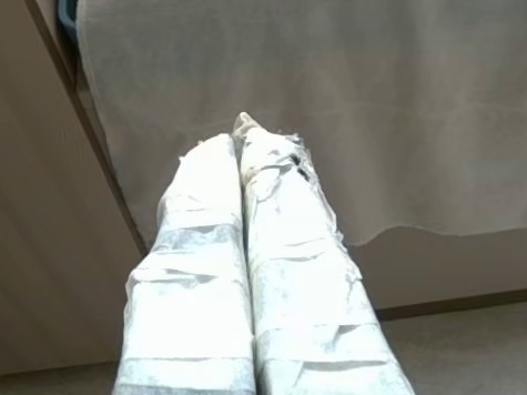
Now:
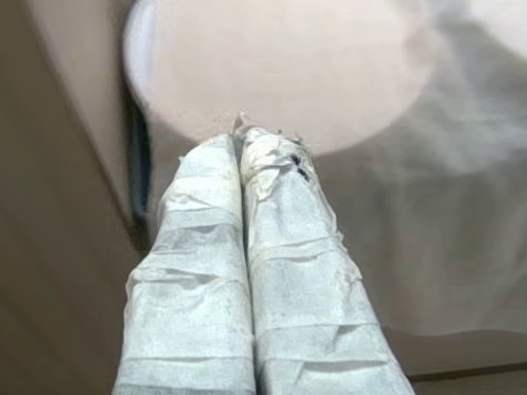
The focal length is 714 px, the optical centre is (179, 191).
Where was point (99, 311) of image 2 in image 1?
[23, 183]
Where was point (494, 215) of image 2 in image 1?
out of view
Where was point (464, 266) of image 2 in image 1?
[510, 117]
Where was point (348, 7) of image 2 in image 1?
out of view
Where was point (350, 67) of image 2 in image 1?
out of view
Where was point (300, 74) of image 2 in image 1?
out of view
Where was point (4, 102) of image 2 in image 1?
out of view
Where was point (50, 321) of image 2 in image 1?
out of view
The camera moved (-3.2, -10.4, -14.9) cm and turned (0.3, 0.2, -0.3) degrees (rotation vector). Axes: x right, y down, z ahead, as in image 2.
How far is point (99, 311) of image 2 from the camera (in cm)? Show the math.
Same point in image 1: (23, 183)
Lens distortion: small
With the camera's turn undone = (23, 183) rotated by (-0.3, -0.2, 0.3) degrees = (20, 186)
Disparity in y = 186 - 311 = -125 px
Pixels from centre = 186 - 191 = -5 px
Depth = (focal length × move down - pixels from centre × move ahead) / disparity = (714 × (-10.4) - (-5) × (-14.9)) / (-125) = (-7425.6 - 74.5) / (-125) = -7500.1 / (-125) = 60.0 cm
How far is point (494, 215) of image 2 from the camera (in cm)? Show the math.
Same point in image 1: out of view, so can't triangulate
Depth ≈ 52.7 cm
